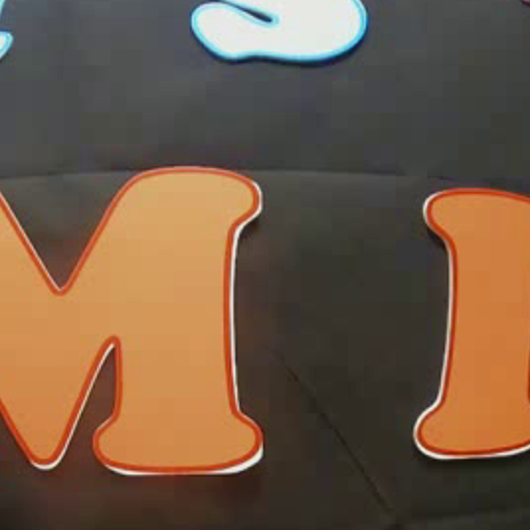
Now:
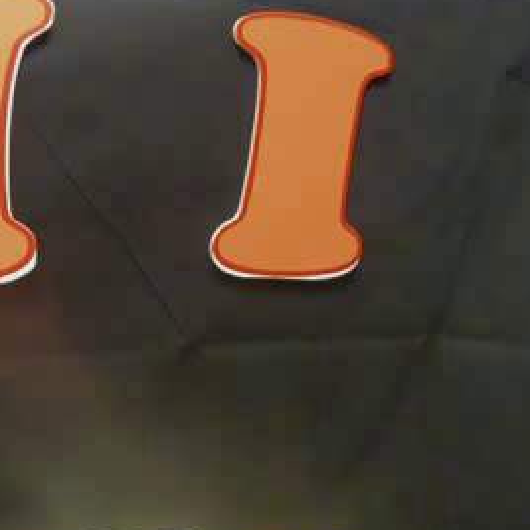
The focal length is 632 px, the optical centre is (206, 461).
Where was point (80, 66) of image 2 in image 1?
[287, 252]
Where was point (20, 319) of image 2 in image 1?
[244, 502]
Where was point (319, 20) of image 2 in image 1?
[496, 194]
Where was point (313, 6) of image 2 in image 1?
[488, 179]
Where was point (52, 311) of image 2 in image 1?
[273, 494]
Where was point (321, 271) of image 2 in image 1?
[512, 447]
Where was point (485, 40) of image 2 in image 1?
out of view
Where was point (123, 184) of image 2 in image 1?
[337, 374]
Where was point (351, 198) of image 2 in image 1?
out of view
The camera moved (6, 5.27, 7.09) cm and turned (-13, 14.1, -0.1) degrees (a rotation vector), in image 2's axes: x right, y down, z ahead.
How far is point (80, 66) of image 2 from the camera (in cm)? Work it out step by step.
Match in image 1: (287, 252)
Lens distortion: too large to triangulate
Depth by eye ≈ 48.8 cm
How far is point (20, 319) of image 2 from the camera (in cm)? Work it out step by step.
Match in image 1: (244, 502)
Lens distortion: too large to triangulate
Depth by eye ≈ 58.3 cm
